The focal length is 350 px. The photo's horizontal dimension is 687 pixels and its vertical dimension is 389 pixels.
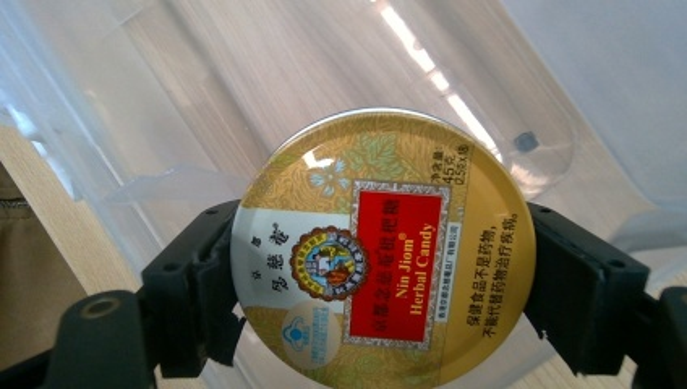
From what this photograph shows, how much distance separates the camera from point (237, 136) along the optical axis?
196 millimetres

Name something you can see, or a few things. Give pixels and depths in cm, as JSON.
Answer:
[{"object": "round candy tin", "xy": [383, 247], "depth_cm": 6.8}]

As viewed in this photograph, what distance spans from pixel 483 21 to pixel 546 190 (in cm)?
9.9

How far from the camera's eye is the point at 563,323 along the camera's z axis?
0.067 meters

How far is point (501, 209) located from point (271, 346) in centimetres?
5.4

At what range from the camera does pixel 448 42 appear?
19.4 cm

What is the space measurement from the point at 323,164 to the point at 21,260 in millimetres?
231

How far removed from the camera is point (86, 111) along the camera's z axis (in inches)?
7.89

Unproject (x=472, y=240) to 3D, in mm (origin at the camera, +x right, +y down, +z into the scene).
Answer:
(25, 9, 67)

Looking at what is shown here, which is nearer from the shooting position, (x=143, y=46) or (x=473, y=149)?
(x=473, y=149)

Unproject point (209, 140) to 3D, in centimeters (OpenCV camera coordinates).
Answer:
(-7.4, -3.0, 19.7)

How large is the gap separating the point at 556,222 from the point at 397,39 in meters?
0.151

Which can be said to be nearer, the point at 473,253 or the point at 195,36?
the point at 473,253

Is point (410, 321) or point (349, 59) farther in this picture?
point (349, 59)

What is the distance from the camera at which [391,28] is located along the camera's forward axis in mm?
195

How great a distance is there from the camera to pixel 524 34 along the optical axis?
193 millimetres

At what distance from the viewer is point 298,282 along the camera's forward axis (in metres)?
0.071

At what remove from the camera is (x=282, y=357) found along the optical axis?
0.244 feet
